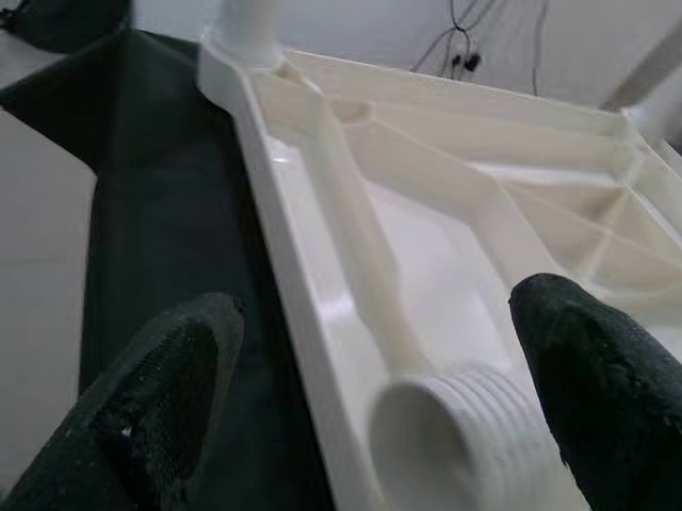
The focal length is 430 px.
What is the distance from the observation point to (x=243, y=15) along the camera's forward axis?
263 mm

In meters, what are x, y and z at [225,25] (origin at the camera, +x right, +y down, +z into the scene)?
(-0.069, -0.136, 0.258)

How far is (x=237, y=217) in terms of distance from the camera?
0.226 meters

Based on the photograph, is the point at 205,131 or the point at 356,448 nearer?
the point at 356,448

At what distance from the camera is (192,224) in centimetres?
21.4

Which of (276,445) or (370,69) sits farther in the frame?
(370,69)

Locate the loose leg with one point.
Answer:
(427, 425)

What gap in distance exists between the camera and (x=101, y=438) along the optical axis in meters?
0.058

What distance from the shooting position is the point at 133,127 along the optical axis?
0.788 ft

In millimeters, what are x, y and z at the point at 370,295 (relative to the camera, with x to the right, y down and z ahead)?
(14, 20, 195)

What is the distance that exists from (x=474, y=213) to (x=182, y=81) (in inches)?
8.14

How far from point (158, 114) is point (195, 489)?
0.752ft

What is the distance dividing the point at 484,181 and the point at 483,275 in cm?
6.3

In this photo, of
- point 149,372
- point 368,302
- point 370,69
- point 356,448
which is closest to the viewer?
point 149,372

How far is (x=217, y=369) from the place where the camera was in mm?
85

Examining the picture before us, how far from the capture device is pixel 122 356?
71mm

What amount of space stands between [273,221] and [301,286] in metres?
0.042

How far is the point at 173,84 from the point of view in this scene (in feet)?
0.897
